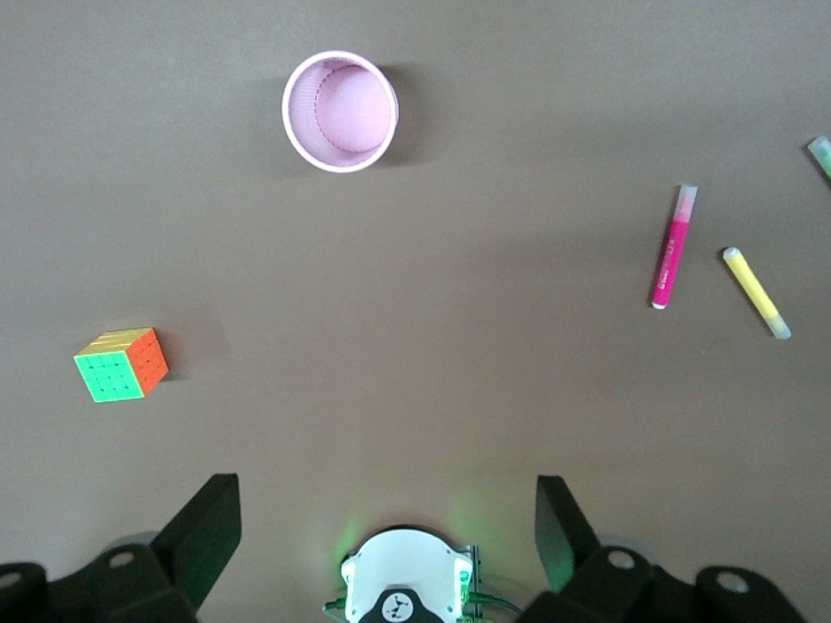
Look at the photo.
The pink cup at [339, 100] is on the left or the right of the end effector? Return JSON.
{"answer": "left"}
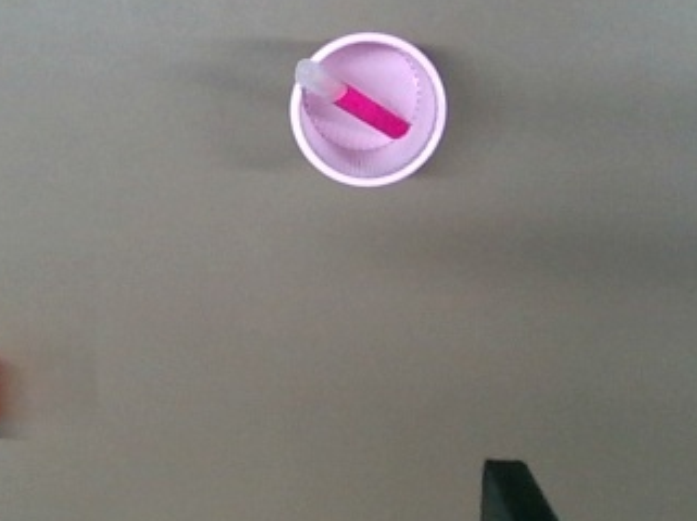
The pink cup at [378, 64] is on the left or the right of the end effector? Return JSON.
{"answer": "right"}
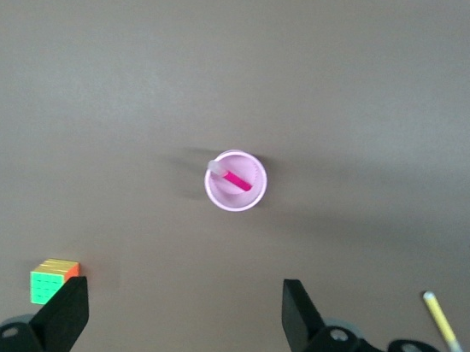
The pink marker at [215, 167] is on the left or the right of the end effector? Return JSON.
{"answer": "right"}
